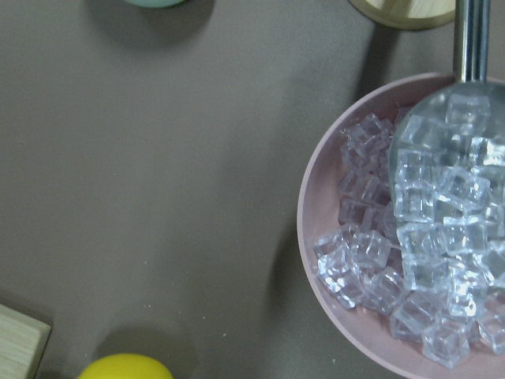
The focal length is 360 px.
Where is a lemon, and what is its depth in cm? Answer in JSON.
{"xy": [118, 366], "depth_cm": 28.9}
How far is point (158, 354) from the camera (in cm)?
33.1
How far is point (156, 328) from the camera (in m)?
0.334
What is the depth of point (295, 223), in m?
0.337
